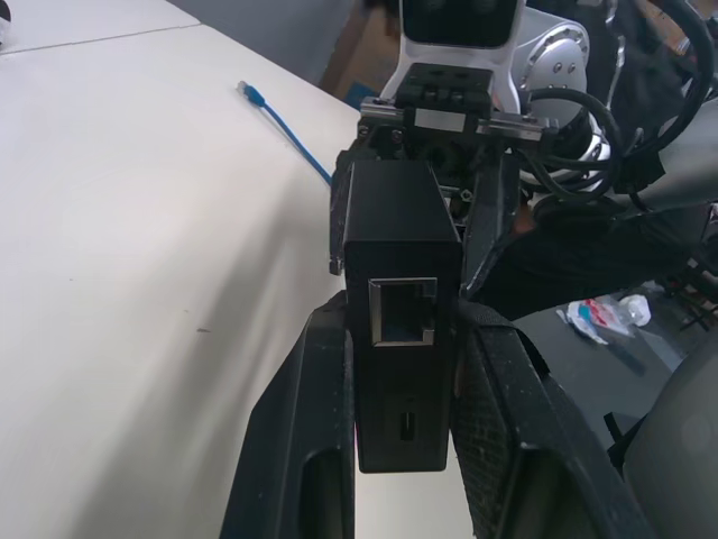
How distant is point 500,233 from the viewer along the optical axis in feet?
0.485

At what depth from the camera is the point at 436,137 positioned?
169 millimetres

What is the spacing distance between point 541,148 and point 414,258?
11.4cm

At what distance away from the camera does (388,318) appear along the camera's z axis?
3.17 inches

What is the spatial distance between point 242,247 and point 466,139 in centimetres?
16.7

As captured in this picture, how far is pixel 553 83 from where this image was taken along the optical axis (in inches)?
8.92

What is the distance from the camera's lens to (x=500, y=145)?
16.4 cm

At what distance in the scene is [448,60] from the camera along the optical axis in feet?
0.584

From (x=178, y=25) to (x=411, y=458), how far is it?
609 millimetres

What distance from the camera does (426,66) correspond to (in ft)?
0.586

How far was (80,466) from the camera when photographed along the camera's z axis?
0.495 feet

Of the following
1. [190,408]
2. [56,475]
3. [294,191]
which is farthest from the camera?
[294,191]

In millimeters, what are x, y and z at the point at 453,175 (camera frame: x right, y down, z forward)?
(38, -38, 177)

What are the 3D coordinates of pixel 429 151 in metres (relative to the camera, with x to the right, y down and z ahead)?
(0.027, -0.047, 0.173)

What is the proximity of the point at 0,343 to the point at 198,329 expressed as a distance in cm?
7.7

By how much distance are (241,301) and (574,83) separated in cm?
21.5

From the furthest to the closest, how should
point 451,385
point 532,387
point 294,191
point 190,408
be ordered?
point 294,191
point 190,408
point 451,385
point 532,387

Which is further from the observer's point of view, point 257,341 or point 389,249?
point 257,341

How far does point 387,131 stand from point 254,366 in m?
0.129

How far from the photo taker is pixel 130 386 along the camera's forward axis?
0.181m

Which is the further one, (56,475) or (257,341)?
(257,341)

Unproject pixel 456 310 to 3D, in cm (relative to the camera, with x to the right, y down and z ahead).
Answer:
(1.7, 0.7, 7.9)

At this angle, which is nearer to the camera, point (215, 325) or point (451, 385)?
point (451, 385)
